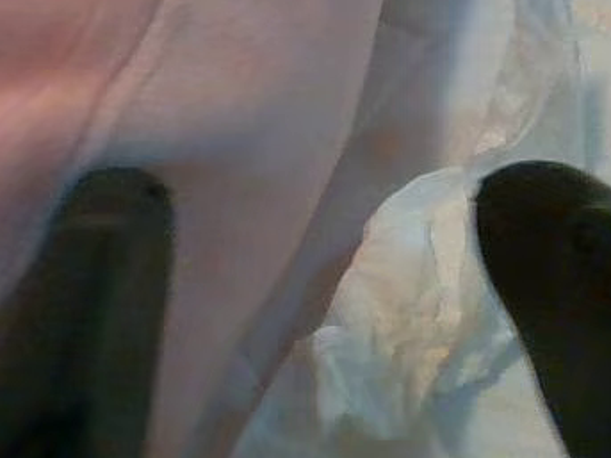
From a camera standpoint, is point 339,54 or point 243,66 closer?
point 243,66

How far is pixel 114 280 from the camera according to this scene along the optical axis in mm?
73

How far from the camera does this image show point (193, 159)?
0.349 feet

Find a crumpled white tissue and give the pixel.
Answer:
(394, 389)

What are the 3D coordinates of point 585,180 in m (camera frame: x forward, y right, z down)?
(0.087, 0.033, -0.006)

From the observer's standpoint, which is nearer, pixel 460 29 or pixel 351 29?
pixel 351 29

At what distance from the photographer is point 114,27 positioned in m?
0.098

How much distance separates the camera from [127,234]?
0.259 ft

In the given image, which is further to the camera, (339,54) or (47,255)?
(339,54)

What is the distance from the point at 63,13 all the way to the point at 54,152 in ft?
0.070

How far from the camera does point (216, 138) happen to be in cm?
10.9

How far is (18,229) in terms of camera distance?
83mm

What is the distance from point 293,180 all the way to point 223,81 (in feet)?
0.077

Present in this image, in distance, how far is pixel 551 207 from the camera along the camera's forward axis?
84 mm

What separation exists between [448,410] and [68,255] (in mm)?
88

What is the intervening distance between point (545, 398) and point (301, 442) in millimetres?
62

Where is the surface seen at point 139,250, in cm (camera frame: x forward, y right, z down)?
(8.0, -1.8, 0.2)

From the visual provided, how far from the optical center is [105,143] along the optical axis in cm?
9.3
